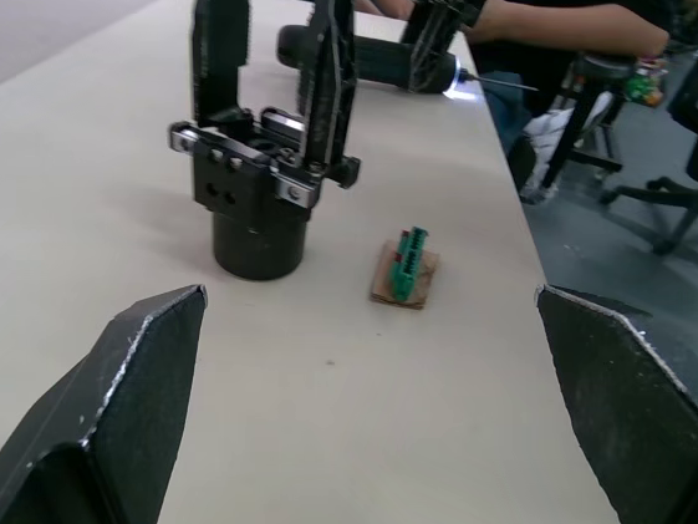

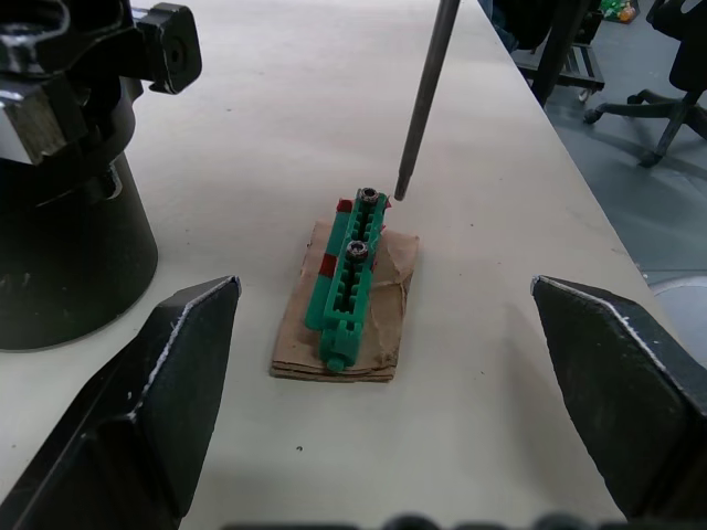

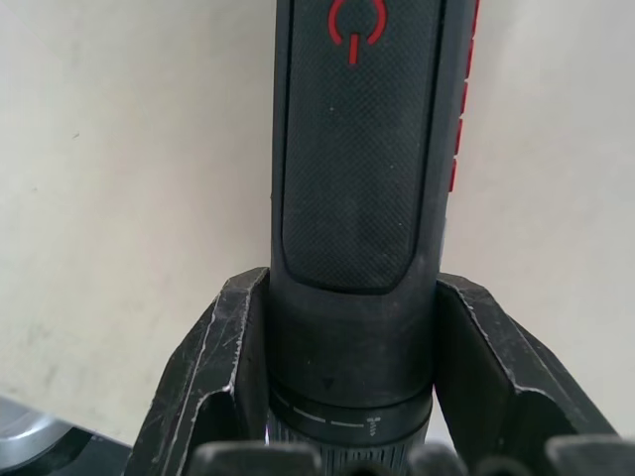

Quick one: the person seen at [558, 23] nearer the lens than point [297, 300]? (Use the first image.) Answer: no
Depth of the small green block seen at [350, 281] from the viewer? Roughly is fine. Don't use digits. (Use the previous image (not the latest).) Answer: ten centimetres
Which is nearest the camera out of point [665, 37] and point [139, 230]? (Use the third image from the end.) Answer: point [139, 230]
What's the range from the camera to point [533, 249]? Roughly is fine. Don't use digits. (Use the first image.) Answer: thirty centimetres
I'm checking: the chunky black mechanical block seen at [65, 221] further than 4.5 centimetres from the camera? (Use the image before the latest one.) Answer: yes
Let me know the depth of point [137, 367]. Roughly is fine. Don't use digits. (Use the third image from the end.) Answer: seven centimetres
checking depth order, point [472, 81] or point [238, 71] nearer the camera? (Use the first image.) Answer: point [238, 71]
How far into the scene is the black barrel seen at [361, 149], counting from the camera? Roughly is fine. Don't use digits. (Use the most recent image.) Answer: seven centimetres
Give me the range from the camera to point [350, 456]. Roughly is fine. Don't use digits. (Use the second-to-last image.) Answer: eight centimetres
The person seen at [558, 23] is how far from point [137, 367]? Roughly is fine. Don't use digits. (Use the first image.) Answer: ninety-six centimetres
